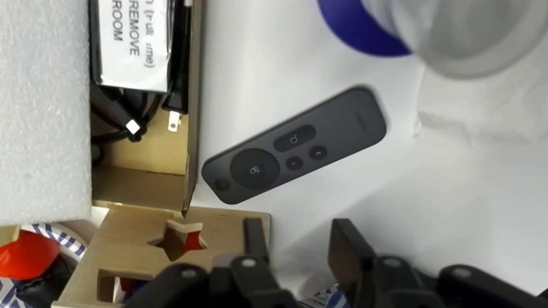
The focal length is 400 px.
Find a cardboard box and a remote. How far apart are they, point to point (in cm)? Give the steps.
Cardboard box: at (140, 186), depth ~ 32.3 cm
Remote: at (294, 144), depth ~ 30.2 cm
Gap across the image ~ 12.3 cm
Depth gap = 32.3 - 30.2 = 2.1 cm
Total distance = sqrt(gap across the image**2 + depth gap**2) = sqrt(12.3**2 + 2.1**2) = 12.5 cm
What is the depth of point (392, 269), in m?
0.12
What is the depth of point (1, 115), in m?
0.24
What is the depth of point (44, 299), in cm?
38.2
